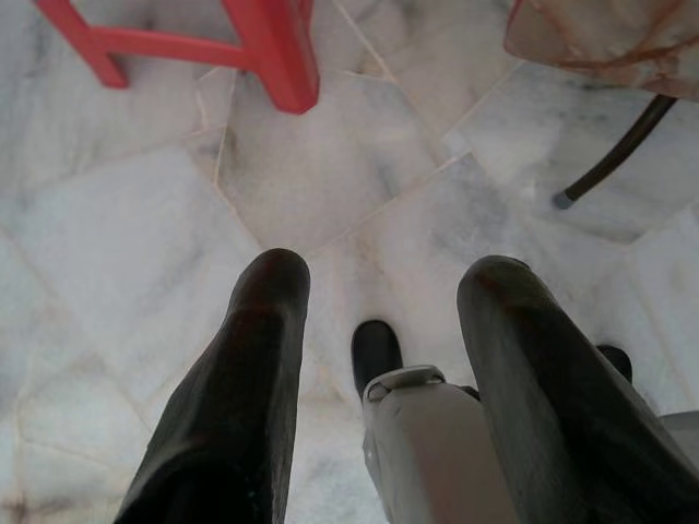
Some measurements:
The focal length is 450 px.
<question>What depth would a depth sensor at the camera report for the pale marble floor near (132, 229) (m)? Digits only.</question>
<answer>0.667</answer>
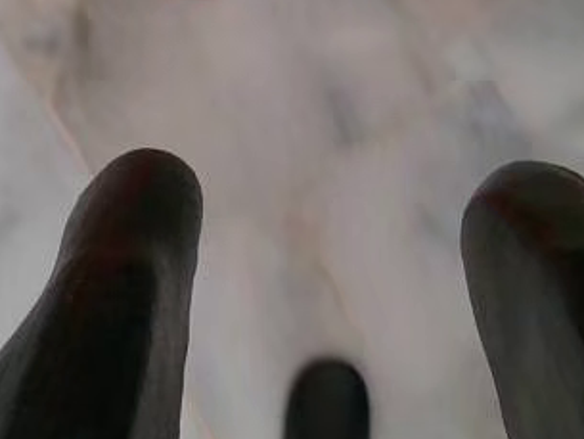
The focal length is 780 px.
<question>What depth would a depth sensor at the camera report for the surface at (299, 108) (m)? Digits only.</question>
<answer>0.674</answer>
